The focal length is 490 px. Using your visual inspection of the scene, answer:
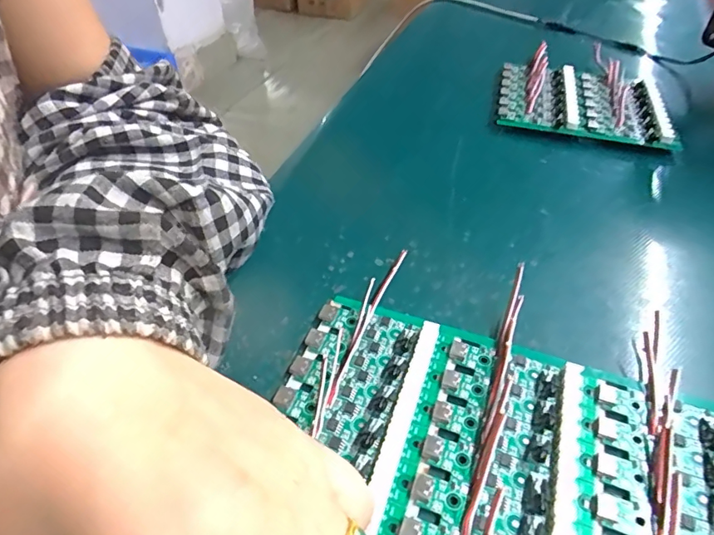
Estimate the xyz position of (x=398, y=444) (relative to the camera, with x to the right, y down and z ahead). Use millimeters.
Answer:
(16, 69, 191)

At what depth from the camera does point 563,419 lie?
7.62 inches

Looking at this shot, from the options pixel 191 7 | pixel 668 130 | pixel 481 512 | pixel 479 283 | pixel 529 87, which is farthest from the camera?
pixel 191 7

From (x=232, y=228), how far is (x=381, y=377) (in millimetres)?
89

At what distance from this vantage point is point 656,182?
331 mm

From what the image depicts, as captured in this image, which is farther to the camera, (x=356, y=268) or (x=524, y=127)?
(x=524, y=127)

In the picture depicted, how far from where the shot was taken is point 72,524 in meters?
0.11

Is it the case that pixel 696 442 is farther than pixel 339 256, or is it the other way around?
pixel 339 256

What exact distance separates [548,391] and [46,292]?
0.614 feet

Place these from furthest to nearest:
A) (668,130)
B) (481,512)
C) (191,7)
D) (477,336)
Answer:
(191,7)
(668,130)
(477,336)
(481,512)

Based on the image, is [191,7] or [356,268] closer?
[356,268]

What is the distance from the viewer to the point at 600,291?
25.5 cm

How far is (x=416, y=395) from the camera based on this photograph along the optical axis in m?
0.21

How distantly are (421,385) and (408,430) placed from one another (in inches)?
0.86

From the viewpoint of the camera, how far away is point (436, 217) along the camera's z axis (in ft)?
0.95

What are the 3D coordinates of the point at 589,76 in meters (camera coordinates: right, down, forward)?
(0.190, -0.157, 0.402)

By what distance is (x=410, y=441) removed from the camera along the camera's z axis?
0.19 meters

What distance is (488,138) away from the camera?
0.35 meters

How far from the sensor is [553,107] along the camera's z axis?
0.36 m

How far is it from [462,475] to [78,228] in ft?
0.53

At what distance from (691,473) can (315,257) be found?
189 millimetres

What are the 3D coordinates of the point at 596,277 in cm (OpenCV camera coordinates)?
(12.7, 0.6, 26.1)

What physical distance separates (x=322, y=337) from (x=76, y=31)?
0.20 m
